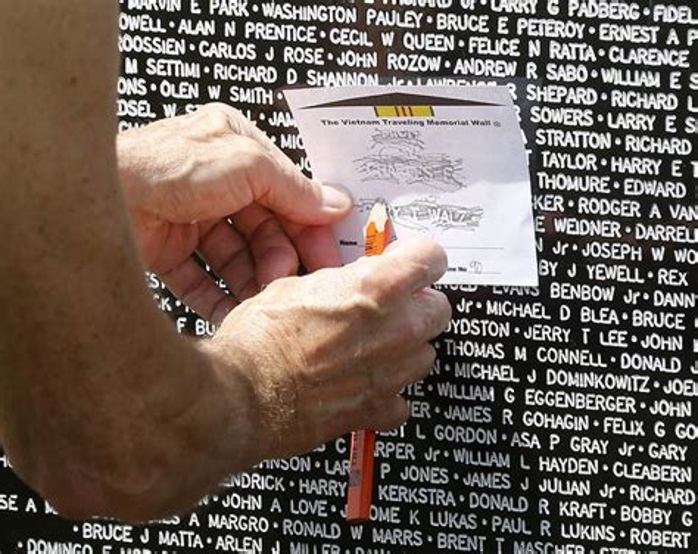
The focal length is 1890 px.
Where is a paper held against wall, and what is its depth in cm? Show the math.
Position in the image: (427, 170)
Endpoints: (289, 90), (533, 237)
Size in pixels = sqrt((533 - 289)**2 + (237 - 90)**2) = 285 px
Real size ~ 16.0 cm
Distance from the camera = focal length * real size / size in pixels = 1890 * 16.0 / 285 = 106.1 cm
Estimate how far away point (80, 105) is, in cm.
86.9
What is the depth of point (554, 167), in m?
1.055
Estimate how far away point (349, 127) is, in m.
1.059
